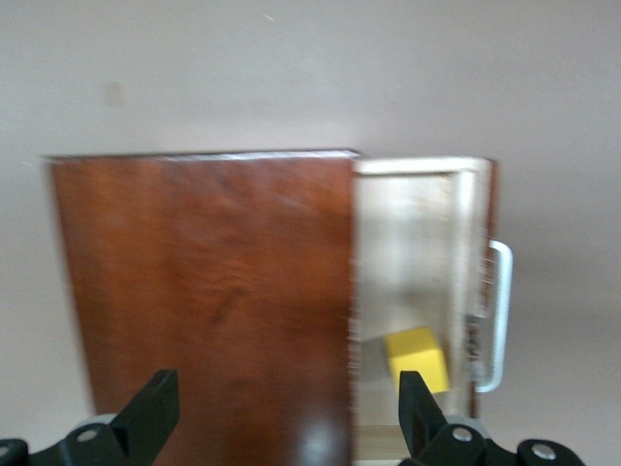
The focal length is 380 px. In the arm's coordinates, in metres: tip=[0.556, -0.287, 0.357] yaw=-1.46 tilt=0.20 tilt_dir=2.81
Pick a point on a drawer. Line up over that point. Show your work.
Drawer: pixel (412, 253)
Going straight down, the gripper lands at: (316, 263)
Offset right in the picture ≈ 0.108 m
Offset up in the picture ≈ -0.043 m (measured in the arm's xy plane; from this camera angle, the point appears above the landing spot)
Picture right, in the arm's axes = (cos(yaw), sin(yaw)) = (cos(-1.46), sin(-1.46)) = (0.111, -0.994)
Picture up, in the arm's axes = (-sin(yaw), cos(yaw)) = (0.994, 0.111)
Move = offset right * picture right + offset up * picture up = 0.108 * (0.111, -0.994) + (-0.043) * (0.994, 0.111) = (-0.031, -0.112) m
Target = tip + move = (0.556, -0.287) + (-0.031, -0.112) = (0.525, -0.399) m
Length of the move = sqrt((-0.031)^2 + (-0.112)^2) = 0.116 m
Already lined up (within 0.02 m)? 0.116 >= 0.02, so no
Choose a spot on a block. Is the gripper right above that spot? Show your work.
Block: pixel (418, 357)
Going straight down, the gripper lands at: (316, 263)
Offset right in the picture ≈ 0.100 m
Offset up in the picture ≈ -0.121 m
Picture right, in the arm's axes = (cos(yaw), sin(yaw)) = (cos(-1.46), sin(-1.46)) = (0.111, -0.994)
Picture up, in the arm's axes = (-sin(yaw), cos(yaw)) = (0.994, 0.111)
Move = offset right * picture right + offset up * picture up = 0.100 * (0.111, -0.994) + (-0.121) * (0.994, 0.111) = (-0.109, -0.113) m
Target = tip + move = (0.556, -0.287) + (-0.109, -0.113) = (0.447, -0.400) m
Length of the move = sqrt((-0.109)^2 + (-0.113)^2) = 0.157 m
Lined up (within 0.02 m)? 0.157 >= 0.02, so no
